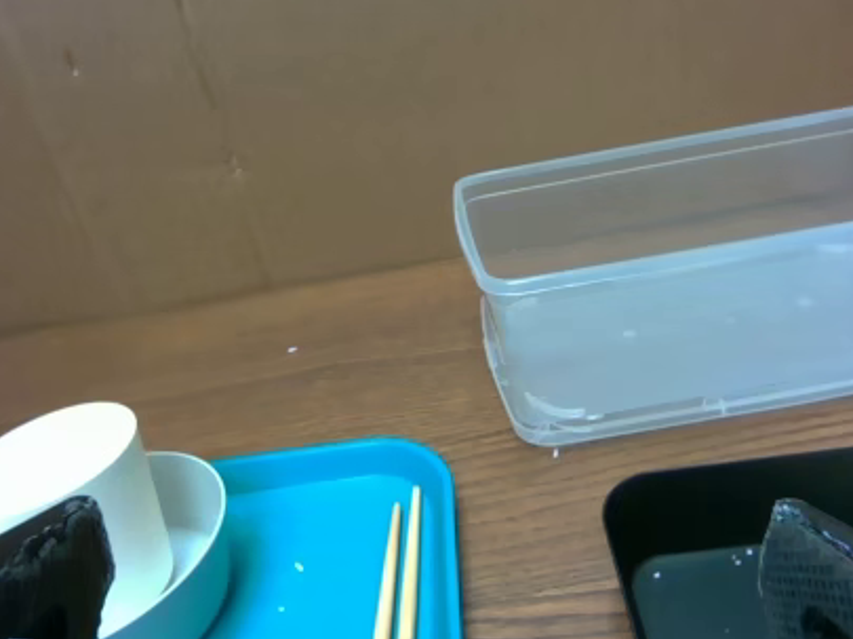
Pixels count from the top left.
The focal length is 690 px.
tool tip to the teal tray @ (314, 496) along axis (cm): 22
jaw tips to the cup @ (70, 454) forward along the gripper's axis (cm): 16
TCP lateral offset to the cup @ (70, 454) (cm; count right as positive): -16
